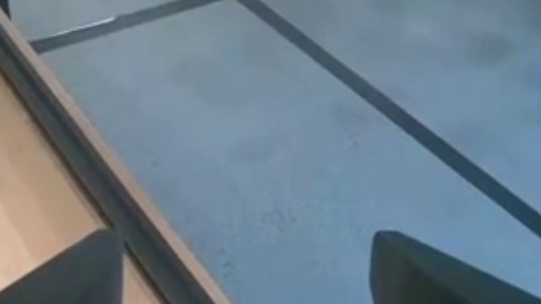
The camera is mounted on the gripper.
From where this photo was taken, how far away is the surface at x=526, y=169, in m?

About 1.867 m.

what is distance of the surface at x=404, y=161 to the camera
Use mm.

About 1798 mm.

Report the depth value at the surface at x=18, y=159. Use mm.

About 428 mm.

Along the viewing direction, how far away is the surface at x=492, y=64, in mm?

About 2235 mm.

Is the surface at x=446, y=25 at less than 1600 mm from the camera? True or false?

False.

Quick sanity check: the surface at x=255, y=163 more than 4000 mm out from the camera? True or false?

False.

